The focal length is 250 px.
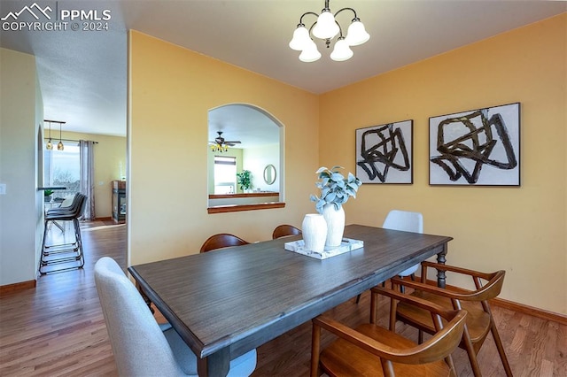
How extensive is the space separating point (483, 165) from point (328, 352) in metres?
2.33

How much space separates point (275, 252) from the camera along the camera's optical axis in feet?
5.13

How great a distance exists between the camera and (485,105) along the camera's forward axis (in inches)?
96.5

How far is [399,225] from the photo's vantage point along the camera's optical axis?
8.04ft

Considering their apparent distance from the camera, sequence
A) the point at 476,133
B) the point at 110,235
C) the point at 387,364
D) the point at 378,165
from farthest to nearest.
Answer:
the point at 110,235 > the point at 378,165 > the point at 476,133 > the point at 387,364

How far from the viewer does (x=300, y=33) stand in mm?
1556

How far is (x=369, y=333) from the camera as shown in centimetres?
127

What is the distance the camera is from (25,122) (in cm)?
276

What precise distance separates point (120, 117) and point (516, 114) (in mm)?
6326

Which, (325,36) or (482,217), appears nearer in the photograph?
(325,36)

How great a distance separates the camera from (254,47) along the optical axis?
258 cm

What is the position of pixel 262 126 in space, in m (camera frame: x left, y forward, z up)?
(0.49, 6.02, 1.48)

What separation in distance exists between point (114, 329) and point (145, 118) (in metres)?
2.05

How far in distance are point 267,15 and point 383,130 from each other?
1.90 m

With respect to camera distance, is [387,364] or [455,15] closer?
[387,364]

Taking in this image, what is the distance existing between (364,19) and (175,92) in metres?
1.86

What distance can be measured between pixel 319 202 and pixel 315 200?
0.13 feet

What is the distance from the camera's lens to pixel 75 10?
1998 mm

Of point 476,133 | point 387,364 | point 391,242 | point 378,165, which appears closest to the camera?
point 387,364

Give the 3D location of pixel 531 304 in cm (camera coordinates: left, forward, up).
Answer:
(-219, 224, -103)

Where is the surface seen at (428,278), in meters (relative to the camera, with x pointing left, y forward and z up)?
(-1.65, 2.88, -1.02)

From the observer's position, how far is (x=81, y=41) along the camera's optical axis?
2.41 m

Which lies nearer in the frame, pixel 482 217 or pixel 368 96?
pixel 482 217
